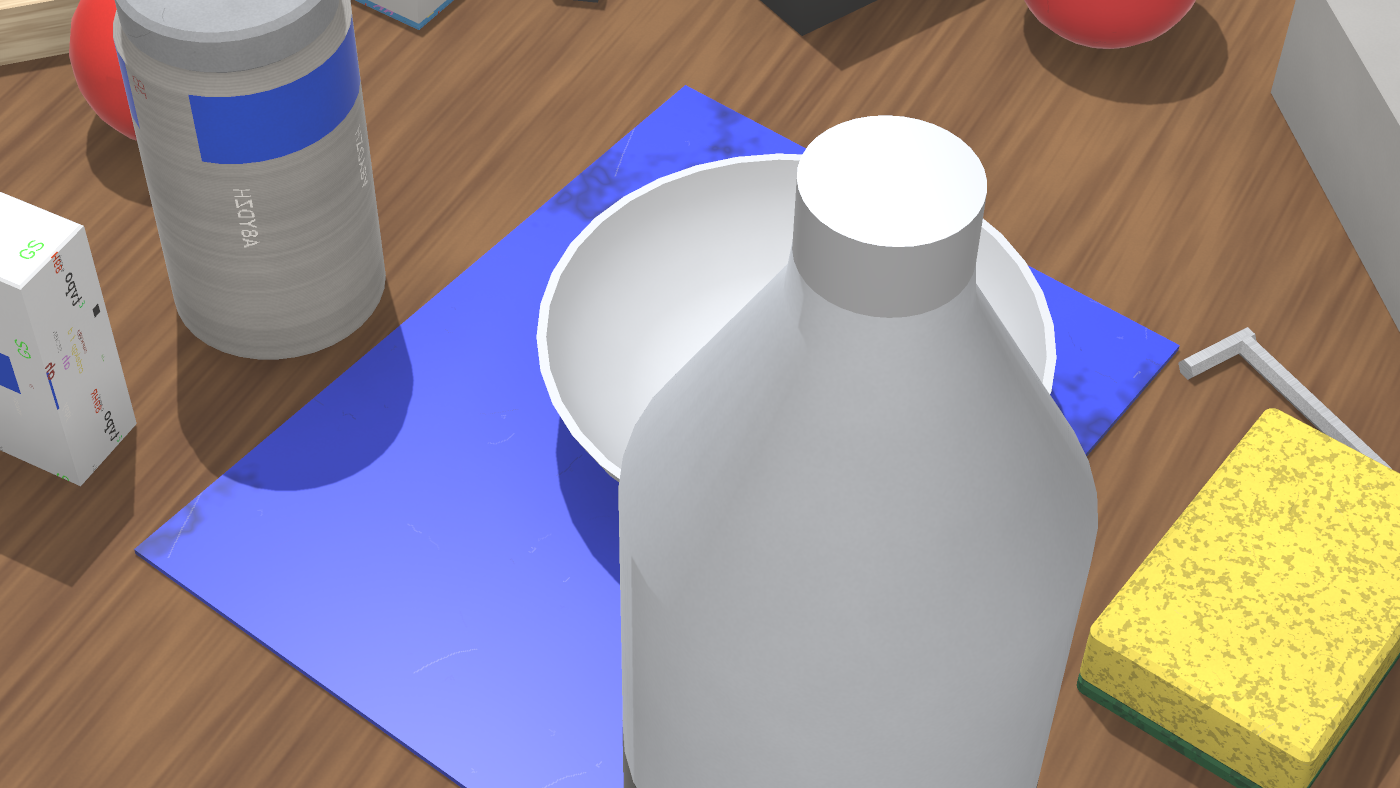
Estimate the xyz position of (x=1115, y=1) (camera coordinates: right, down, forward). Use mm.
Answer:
(150, -141, 813)

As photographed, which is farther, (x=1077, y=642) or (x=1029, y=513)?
(x=1077, y=642)

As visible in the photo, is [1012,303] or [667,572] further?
[1012,303]

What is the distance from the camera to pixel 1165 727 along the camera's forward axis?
646mm

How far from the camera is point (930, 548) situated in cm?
37.8

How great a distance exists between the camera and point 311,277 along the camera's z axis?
715 millimetres

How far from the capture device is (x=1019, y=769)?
1.419ft

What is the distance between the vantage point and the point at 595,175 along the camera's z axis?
2.631 ft

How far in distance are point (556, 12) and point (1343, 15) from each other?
0.290 meters

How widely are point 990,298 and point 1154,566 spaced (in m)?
0.117

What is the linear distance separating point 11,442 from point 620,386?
192 millimetres

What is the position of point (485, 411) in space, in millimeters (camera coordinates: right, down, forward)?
(-69, 6, 729)

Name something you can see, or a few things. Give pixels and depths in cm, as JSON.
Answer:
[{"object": "hex key", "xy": [1279, 382], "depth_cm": 73.9}]

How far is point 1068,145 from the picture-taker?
82.0cm

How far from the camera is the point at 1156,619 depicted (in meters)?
0.644

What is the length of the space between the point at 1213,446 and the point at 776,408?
1.261 ft

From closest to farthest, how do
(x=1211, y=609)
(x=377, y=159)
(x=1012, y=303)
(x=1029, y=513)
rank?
(x=1029, y=513), (x=1211, y=609), (x=1012, y=303), (x=377, y=159)

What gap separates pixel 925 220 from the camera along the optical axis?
350 mm
